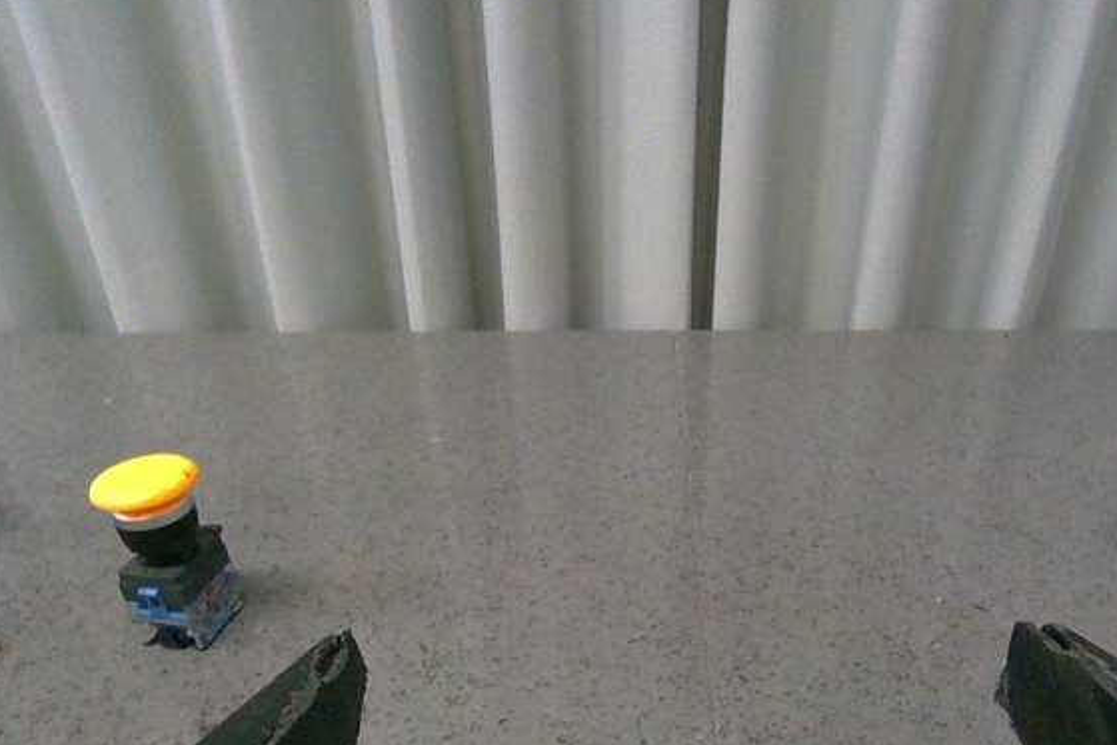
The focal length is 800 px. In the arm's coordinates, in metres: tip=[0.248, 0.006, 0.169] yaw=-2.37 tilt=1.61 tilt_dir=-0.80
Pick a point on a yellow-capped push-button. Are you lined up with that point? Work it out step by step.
Yellow-capped push-button: pixel (162, 558)
Spot straight below the gripper: below the picture
Error right in the picture ≈ -0.181 m
Error up in the picture ≈ 0.179 m
Picture right, in the arm's axes = (cos(yaw), sin(yaw)) = (cos(-2.37), sin(-2.37)) = (-0.717, -0.697)
Picture up, in the arm's axes = (-sin(yaw), cos(yaw)) = (0.697, -0.717)
Move = error right × picture right + error up × picture up = -0.181 × (-0.717, -0.697) + 0.179 × (0.697, -0.717) = (0.255, -0.002) m
New position = tip + move = (0.248, 0.006) + (0.255, -0.002) = (0.503, 0.004) m
Length of the move = √(0.255² + (-0.002)²) = 0.255 m
Lined up (within 0.02 m)? 0.255 ≥ 0.02, so no
